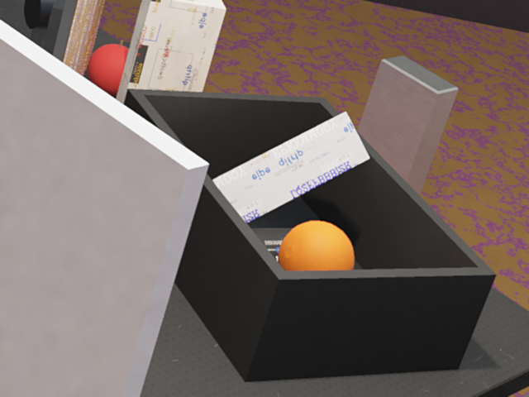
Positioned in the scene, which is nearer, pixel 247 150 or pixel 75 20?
pixel 75 20

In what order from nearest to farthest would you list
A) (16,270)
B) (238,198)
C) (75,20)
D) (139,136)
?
(139,136)
(16,270)
(75,20)
(238,198)

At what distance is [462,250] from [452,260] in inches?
0.79

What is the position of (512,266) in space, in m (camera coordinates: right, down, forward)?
(0.606, 0.167, 3.977)

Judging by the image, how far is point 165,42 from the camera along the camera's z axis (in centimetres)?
197.2

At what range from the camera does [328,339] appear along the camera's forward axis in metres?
1.60

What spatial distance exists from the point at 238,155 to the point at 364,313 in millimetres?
370

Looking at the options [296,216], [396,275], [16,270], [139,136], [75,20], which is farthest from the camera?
[296,216]

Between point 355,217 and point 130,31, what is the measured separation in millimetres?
2840

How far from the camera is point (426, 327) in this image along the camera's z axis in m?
1.65

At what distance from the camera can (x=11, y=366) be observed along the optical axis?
1216 millimetres

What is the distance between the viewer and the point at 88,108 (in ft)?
3.65

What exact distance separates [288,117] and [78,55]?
43.8cm

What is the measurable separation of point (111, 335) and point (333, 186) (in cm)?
78.5

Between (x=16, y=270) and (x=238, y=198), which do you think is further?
(x=238, y=198)

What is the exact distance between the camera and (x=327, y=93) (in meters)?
4.61

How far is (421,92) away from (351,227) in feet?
5.03

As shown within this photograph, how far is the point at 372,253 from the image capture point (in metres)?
1.82

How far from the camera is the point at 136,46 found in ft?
6.48

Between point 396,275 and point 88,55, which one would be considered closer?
point 396,275

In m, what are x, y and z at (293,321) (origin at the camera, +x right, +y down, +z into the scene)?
(0.028, 0.118, 1.561)

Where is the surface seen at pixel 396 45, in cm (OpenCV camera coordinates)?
(41.4, -47.9, 510.3)

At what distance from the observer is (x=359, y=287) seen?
1.58 meters
